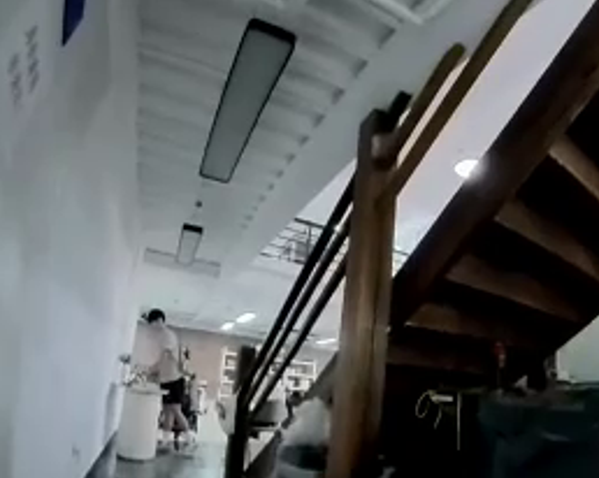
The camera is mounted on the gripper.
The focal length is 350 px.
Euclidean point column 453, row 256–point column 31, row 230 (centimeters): 137
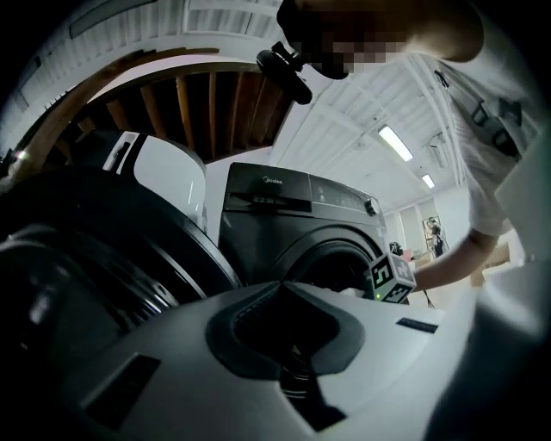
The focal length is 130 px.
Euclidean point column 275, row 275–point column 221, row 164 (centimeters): 192
